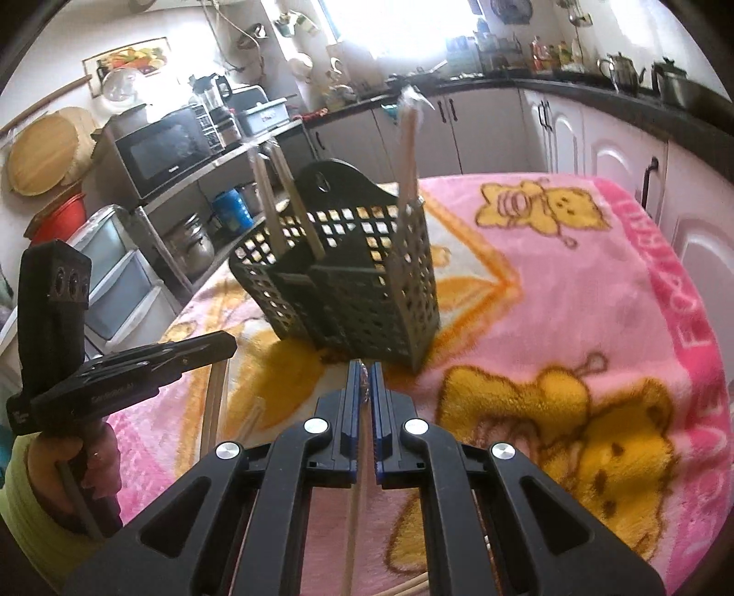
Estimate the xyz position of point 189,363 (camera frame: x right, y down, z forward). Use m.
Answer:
(-0.110, 0.039, 0.150)

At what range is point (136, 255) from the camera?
708 mm

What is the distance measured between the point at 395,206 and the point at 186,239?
3.107 feet

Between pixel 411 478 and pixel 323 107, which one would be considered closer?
pixel 411 478

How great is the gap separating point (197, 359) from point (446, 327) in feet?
0.68

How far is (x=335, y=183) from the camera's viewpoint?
8.62 inches

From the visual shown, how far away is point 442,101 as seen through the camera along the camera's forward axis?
45.58 inches

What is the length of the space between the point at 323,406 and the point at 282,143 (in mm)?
1886

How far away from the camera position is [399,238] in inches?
6.57

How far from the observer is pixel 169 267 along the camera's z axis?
0.81m

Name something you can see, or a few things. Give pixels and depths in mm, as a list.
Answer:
- blanket-covered desk (574, 294): 221 mm

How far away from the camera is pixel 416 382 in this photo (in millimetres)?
217

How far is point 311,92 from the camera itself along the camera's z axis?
1612mm

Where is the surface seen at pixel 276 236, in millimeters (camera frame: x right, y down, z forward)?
(-92, -68, 279)

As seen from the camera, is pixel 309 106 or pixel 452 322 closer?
pixel 452 322

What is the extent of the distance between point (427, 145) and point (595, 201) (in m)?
1.28

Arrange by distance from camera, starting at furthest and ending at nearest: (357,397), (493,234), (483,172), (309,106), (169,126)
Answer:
(309,106)
(483,172)
(169,126)
(493,234)
(357,397)

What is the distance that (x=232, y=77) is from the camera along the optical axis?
1.27 metres
